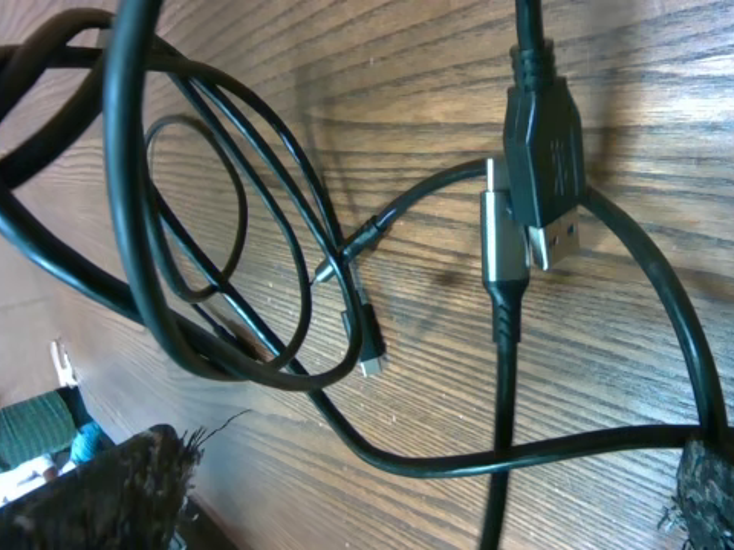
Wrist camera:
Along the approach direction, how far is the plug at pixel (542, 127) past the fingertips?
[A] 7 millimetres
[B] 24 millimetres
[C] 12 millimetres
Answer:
B
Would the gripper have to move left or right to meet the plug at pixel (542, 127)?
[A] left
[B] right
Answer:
B
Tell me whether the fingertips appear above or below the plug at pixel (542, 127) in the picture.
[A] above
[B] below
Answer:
B
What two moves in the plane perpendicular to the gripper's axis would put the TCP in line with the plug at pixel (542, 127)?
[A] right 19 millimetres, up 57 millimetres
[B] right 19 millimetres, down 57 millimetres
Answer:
A
